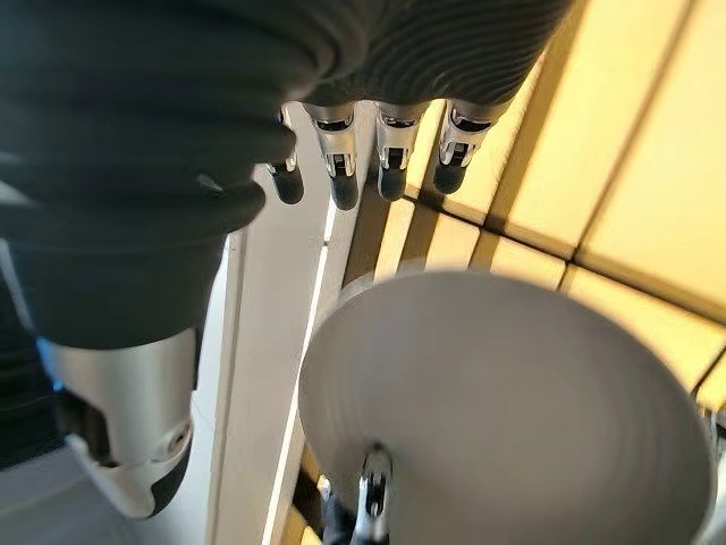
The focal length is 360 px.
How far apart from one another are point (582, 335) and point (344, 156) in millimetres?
152

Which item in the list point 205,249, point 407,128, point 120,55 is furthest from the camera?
point 407,128

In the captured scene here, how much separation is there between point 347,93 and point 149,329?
7.0 cm

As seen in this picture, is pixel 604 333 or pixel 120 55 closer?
pixel 120 55

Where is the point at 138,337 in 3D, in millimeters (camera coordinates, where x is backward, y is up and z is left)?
(-64, -9, 37)

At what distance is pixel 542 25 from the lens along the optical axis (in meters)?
0.070

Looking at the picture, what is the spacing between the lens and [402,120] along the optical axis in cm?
14.2

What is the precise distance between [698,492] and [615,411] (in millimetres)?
46

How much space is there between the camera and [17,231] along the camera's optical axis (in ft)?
0.167

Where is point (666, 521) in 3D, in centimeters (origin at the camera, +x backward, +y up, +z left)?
(-16.9, -11.1, -15.3)

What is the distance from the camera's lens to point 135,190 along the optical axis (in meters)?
0.053

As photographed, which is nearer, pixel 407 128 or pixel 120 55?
pixel 120 55

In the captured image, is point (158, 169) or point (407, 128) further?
point (407, 128)

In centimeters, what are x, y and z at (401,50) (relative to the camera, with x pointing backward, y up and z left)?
(-7.3, 4.8, -1.1)

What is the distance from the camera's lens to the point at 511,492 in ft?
0.622

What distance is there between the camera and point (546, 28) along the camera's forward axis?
72 millimetres

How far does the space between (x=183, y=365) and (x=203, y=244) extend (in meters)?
0.027

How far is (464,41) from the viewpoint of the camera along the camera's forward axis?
71 mm

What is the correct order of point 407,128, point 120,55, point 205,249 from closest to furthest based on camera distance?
point 120,55
point 205,249
point 407,128

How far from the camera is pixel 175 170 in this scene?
2.15 inches

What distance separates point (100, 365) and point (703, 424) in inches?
9.35

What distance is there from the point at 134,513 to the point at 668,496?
0.227 meters

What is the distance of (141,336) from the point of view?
64 mm
